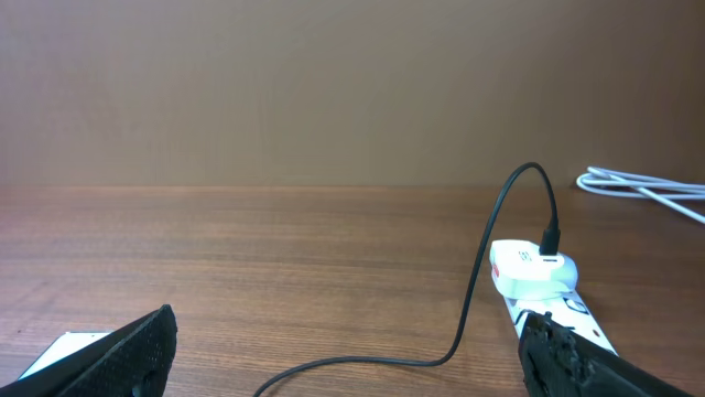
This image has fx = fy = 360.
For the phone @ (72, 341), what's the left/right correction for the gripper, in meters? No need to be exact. 0.27 m left
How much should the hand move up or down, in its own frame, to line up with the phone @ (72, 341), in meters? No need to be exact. 0.19 m down
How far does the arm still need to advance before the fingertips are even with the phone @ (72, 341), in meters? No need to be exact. 0.18 m
